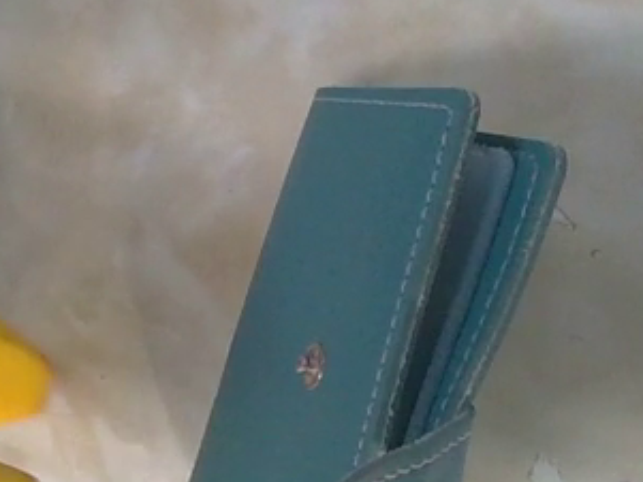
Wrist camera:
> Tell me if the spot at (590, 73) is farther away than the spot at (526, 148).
yes
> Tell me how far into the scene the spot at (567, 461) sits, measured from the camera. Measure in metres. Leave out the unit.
0.166
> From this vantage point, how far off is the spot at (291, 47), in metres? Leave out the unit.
0.209
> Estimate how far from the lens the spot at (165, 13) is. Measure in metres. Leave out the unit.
0.229
